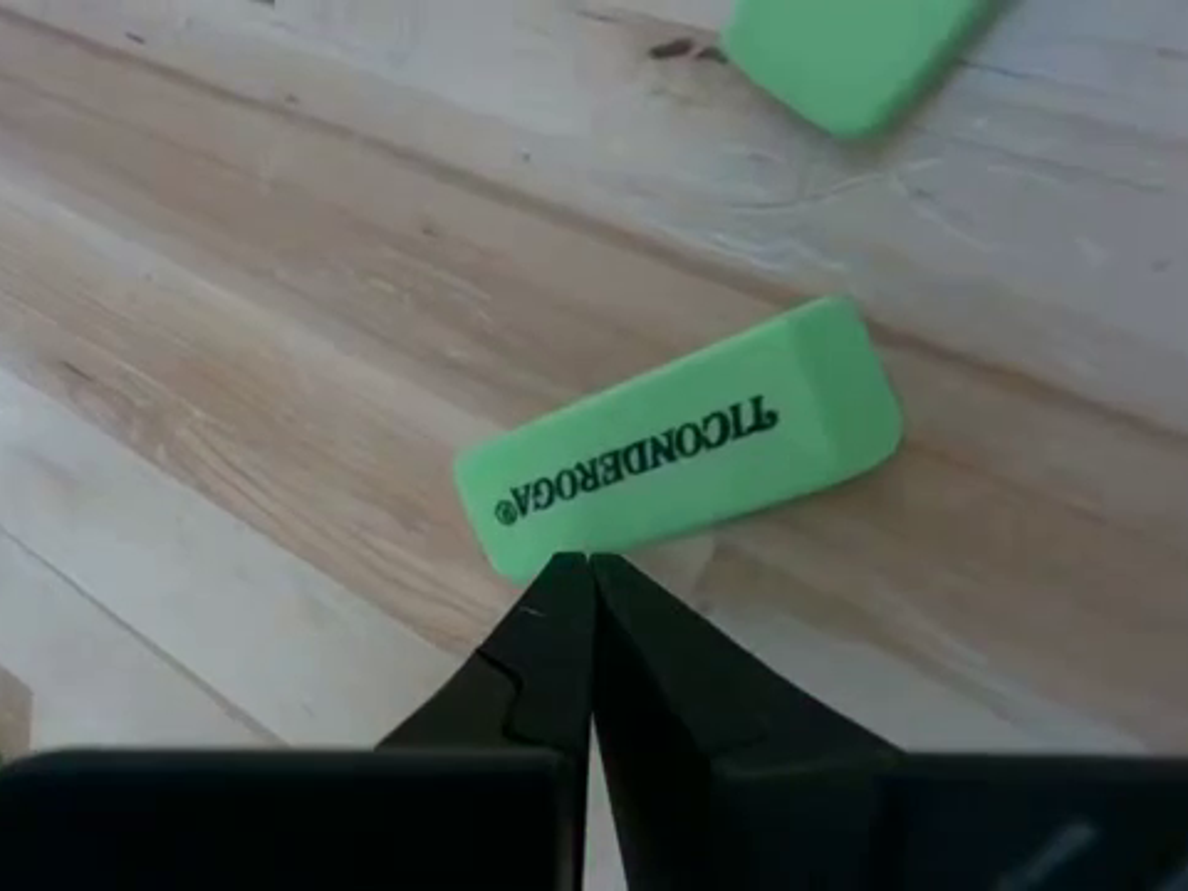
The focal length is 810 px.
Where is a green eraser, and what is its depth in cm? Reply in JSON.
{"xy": [763, 419], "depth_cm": 9.8}
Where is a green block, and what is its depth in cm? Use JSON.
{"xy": [845, 58], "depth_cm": 8.5}
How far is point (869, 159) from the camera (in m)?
0.094
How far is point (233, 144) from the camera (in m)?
0.141
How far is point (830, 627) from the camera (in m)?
0.109
